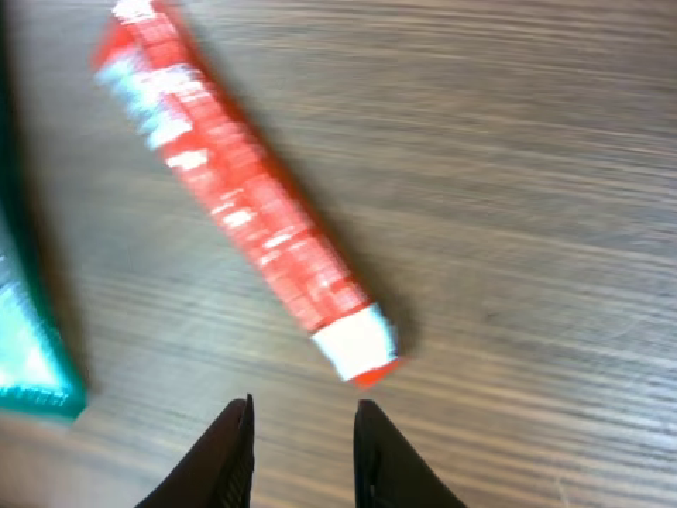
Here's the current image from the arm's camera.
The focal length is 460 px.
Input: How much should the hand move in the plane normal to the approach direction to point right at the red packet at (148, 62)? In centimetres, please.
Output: left: 5.2 cm / up: 6.6 cm
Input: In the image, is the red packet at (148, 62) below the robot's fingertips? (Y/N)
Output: N
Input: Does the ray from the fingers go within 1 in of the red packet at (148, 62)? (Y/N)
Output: N
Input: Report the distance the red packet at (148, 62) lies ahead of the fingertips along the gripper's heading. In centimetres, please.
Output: 9.1 cm
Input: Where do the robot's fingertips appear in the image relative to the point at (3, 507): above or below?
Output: above
